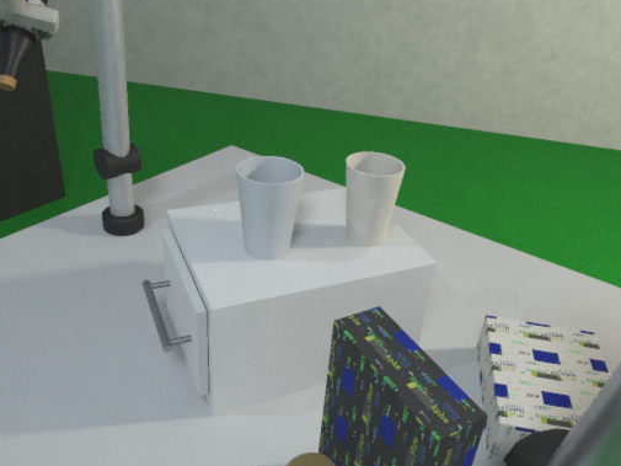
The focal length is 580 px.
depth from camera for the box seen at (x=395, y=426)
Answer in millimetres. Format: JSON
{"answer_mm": 501}
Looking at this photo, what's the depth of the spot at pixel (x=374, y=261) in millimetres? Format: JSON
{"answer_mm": 763}
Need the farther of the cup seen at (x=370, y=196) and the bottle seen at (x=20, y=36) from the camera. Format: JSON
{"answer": "bottle"}
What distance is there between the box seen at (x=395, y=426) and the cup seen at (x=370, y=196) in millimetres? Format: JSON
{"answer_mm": 324}
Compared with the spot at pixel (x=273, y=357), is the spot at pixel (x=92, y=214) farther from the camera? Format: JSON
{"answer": true}
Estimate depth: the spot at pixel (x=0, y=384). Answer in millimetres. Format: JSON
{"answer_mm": 768}
